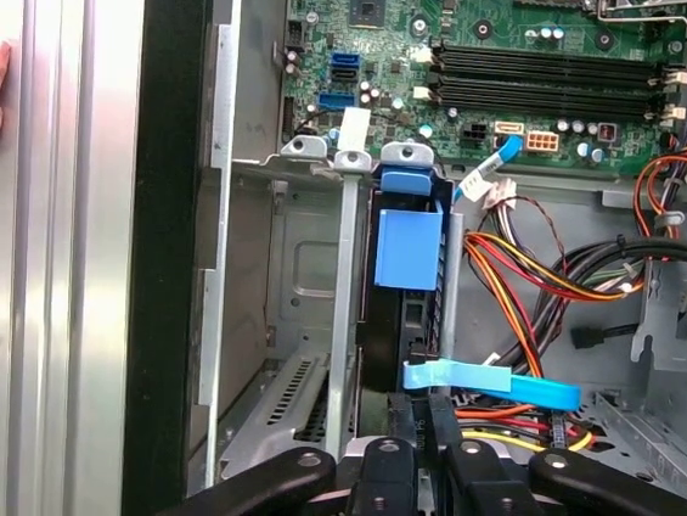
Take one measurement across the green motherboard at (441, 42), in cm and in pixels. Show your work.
Real size ≈ 24.2 cm
Opposite edges: (288, 30), (682, 61)
Size in pixels = √((682 - 288)² + (61 - 30)²) = 395 px
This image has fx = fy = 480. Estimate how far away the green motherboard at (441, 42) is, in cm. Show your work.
Depth = focal length · real size / size in pixels = 480 · 24.2 / 395 = 29.4 cm
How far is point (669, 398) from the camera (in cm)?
28.5
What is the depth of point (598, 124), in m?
0.291
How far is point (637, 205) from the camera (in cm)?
28.6
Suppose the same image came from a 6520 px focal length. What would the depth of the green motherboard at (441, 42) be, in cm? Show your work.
Depth = focal length · real size / size in pixels = 6520 · 24.2 / 395 = 399.5 cm
